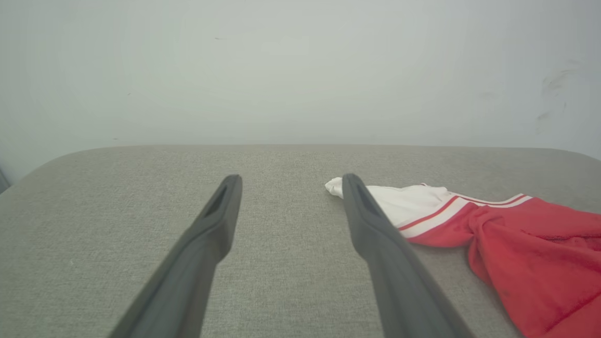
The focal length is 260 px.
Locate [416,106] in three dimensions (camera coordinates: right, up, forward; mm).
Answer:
(292, 157, 637)

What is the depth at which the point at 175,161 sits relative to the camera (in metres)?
0.41

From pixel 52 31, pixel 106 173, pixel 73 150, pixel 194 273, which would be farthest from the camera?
pixel 73 150

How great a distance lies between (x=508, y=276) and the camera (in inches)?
8.35

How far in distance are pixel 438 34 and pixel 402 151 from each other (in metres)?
0.30

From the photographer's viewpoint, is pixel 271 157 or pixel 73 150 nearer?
pixel 271 157

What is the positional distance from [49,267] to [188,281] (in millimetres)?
280

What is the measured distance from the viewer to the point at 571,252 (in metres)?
0.21

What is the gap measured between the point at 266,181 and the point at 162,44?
39.5 cm

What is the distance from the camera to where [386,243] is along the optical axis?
7.4 centimetres

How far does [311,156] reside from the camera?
43.3 cm

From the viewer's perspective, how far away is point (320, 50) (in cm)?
54.7

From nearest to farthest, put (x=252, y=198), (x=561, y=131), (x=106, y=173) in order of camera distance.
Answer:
(x=252, y=198) < (x=106, y=173) < (x=561, y=131)

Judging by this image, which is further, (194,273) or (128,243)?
(128,243)

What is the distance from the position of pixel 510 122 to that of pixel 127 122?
999 millimetres

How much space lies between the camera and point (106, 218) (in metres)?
0.29

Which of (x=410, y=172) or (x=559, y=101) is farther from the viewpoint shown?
(x=559, y=101)

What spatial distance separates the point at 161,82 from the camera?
556mm

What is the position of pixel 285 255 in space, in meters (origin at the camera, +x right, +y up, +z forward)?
(-0.015, -0.086, 0.254)

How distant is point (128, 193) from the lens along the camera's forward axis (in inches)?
12.85

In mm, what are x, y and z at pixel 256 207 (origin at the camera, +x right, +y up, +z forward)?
(-54, -46, 310)

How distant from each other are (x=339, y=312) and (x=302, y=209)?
4.91 inches

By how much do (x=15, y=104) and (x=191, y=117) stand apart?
40.7 cm
